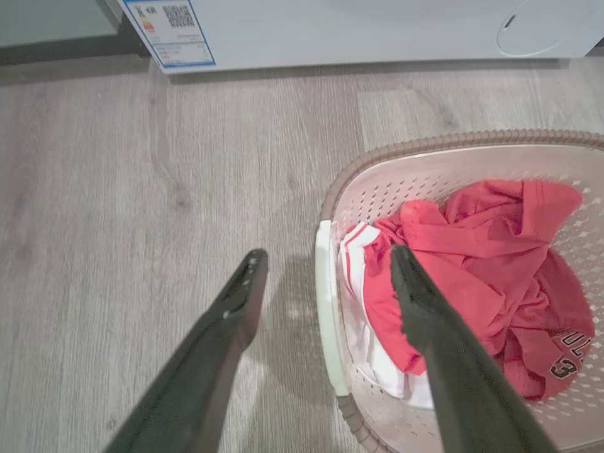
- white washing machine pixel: (x=345, y=31)
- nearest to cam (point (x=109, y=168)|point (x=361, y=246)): point (x=361, y=246)
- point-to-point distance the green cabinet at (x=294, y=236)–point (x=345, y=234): not in view
